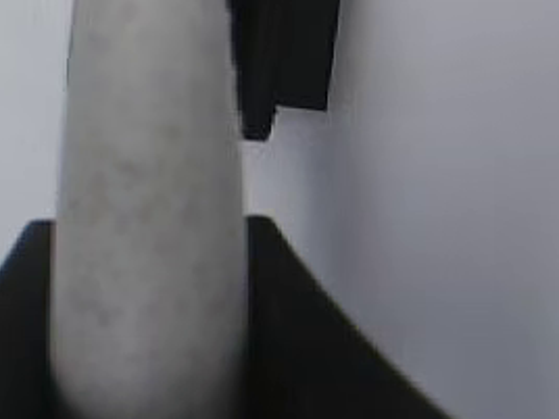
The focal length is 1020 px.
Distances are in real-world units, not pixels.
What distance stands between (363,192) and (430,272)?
0.102ft

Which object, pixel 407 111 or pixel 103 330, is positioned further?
pixel 407 111

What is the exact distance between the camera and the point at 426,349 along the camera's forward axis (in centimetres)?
32.2

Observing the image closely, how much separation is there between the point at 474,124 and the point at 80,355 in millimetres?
237

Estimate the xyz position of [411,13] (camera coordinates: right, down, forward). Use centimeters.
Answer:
(3.9, -5.8, 30.2)

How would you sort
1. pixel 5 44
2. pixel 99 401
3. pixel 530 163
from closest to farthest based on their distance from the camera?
pixel 99 401 < pixel 5 44 < pixel 530 163

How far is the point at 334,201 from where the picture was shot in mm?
310

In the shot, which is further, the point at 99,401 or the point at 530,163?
the point at 530,163

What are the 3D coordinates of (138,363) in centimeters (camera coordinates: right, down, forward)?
(-1.2, 1.3, 8.7)

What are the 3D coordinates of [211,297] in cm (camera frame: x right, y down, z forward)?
(-0.6, 0.8, 9.0)

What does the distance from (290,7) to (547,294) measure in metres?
0.115

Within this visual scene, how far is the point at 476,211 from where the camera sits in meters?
0.315

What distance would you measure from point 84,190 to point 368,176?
0.225 metres

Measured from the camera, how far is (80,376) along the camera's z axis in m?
0.088

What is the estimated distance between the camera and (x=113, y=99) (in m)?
0.088

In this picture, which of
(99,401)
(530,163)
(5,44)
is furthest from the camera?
(530,163)

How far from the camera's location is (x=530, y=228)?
318 mm

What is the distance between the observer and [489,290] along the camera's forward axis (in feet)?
1.051

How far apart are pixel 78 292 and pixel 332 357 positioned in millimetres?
22

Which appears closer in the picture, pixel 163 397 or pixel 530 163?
pixel 163 397

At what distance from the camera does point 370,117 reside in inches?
12.07

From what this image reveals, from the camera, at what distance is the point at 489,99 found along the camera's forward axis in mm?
309
